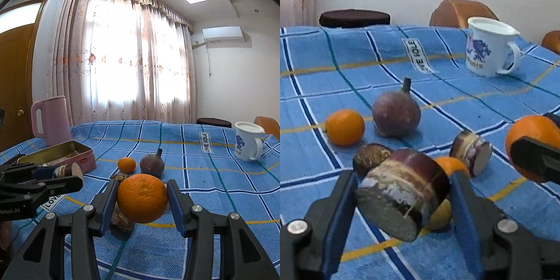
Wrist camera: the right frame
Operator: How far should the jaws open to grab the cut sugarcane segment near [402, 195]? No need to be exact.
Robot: approx. 0.03 metres
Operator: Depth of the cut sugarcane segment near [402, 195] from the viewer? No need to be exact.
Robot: approx. 0.10 metres
